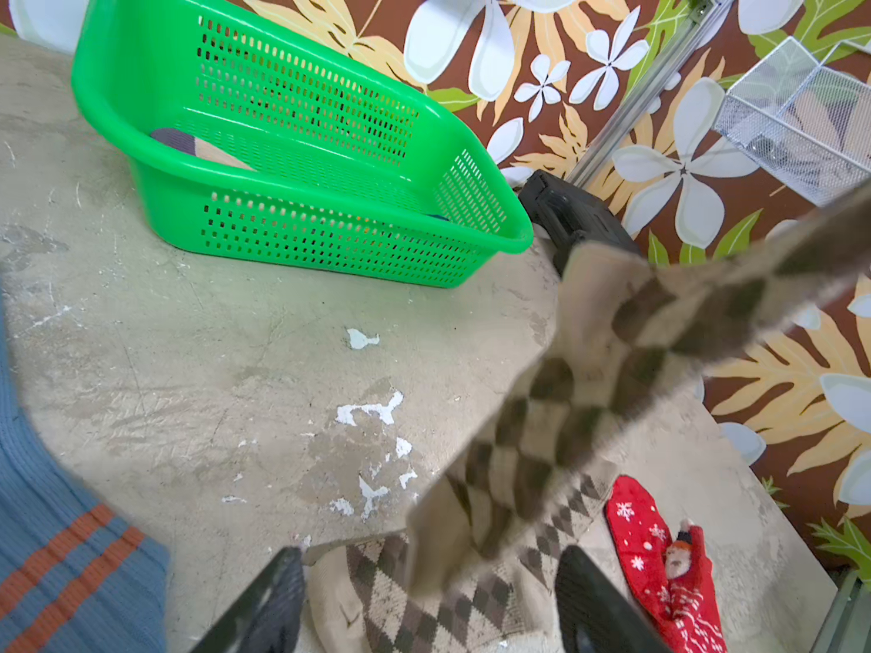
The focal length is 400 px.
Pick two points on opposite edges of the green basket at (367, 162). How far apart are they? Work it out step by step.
Actual size ≈ 37.9 cm
Edge pixels: (79, 107), (496, 167)
Apparent size = √((496 − 79)² + (167 − 107)²) = 421 px
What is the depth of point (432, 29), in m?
0.523
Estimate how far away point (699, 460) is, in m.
0.505
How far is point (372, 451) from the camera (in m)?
0.286
